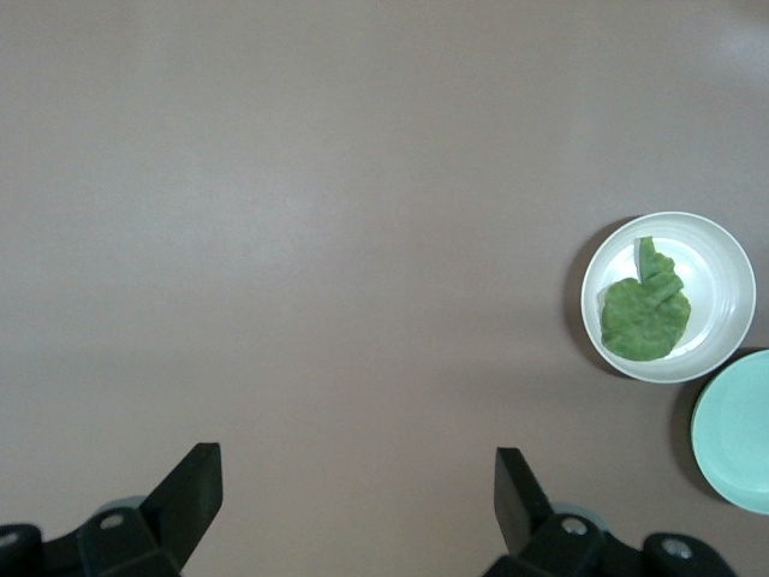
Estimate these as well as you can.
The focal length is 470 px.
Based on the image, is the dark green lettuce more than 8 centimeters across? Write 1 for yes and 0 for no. 1
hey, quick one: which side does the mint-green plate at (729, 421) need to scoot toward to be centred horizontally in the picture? left
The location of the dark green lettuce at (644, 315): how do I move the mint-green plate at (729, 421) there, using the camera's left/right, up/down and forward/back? 11.4 centimeters left, then 12.8 centimeters up, then 1.8 centimeters back
